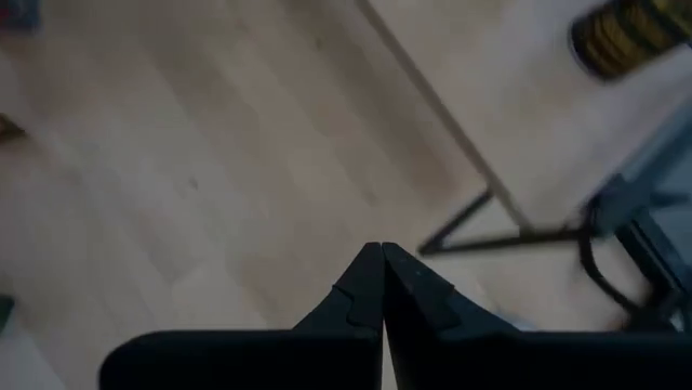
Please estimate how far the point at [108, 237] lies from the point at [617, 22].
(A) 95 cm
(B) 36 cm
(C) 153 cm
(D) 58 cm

(B)

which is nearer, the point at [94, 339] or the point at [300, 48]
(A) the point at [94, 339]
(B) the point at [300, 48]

(A)

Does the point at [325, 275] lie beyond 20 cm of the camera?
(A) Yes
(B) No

(A)

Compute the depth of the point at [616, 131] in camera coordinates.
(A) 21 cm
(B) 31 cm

(A)

